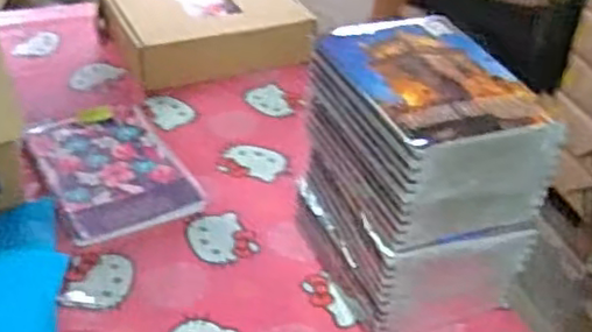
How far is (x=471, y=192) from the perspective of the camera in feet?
2.13

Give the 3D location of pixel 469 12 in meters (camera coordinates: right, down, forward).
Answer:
(0.317, -0.282, 1.392)

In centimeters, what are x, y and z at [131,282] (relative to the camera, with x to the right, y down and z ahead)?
(-17.1, 12.1, 76.3)

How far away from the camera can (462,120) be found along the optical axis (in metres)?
0.61

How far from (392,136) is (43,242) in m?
0.40

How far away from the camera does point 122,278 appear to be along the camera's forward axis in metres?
0.77

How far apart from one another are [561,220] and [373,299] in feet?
5.02

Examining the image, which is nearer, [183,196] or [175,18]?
[183,196]

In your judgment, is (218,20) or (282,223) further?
(218,20)

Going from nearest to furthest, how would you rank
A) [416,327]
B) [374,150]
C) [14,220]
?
[374,150]
[416,327]
[14,220]

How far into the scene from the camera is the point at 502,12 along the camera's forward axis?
1369 millimetres

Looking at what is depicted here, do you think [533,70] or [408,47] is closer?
[408,47]

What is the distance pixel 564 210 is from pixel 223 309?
155.9 cm

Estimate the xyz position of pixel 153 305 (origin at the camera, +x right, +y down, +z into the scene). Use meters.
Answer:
(-0.143, 0.141, 0.741)

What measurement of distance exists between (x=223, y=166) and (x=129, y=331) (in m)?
0.28

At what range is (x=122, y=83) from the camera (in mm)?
1064

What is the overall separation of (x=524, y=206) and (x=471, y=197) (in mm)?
65

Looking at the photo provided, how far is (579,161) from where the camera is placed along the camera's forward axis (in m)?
1.98

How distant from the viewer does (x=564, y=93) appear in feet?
6.34

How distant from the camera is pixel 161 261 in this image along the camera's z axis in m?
0.79

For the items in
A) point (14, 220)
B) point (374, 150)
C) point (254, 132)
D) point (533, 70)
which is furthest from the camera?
point (533, 70)

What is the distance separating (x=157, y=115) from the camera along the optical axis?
99.5 centimetres

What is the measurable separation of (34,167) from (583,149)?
1500 mm
